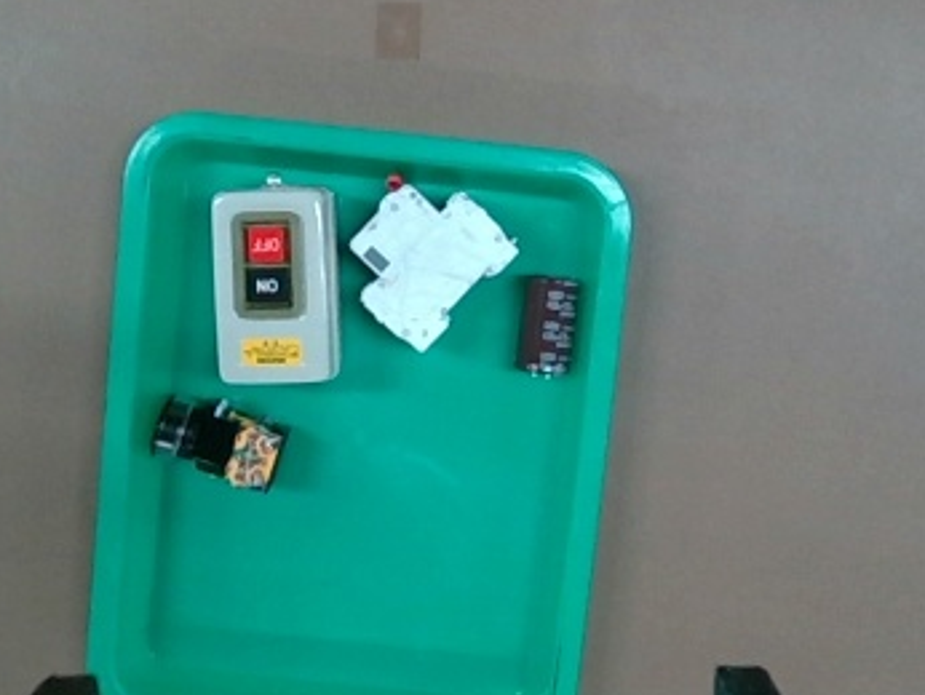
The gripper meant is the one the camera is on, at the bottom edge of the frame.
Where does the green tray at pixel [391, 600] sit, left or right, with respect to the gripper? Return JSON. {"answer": "left"}
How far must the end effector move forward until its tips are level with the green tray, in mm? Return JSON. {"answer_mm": 403}
